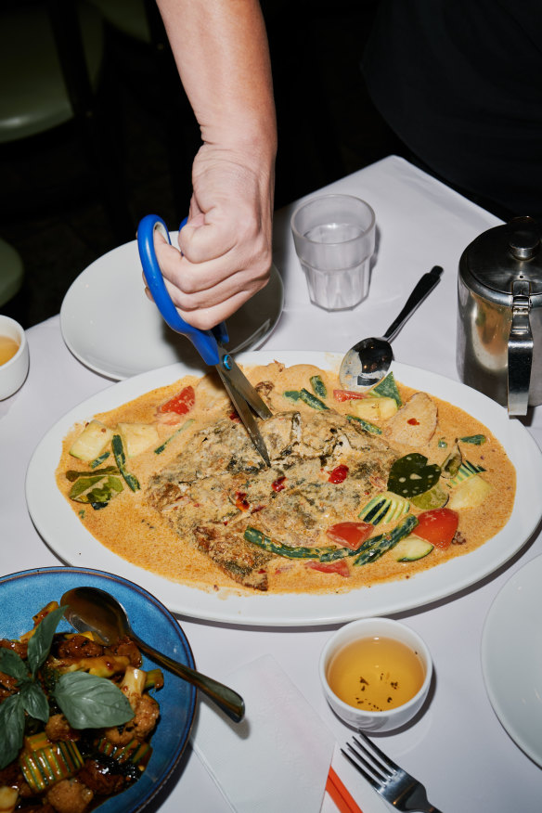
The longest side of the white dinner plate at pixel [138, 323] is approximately 7.6 inches.
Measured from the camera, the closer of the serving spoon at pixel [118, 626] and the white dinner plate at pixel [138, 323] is the serving spoon.
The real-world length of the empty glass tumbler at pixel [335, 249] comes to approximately 4.1 inches.
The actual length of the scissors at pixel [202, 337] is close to 8.2 inches.
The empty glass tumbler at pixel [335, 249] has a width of 2.8 inches.
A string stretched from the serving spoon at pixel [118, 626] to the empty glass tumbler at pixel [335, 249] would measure 16.1 inches.
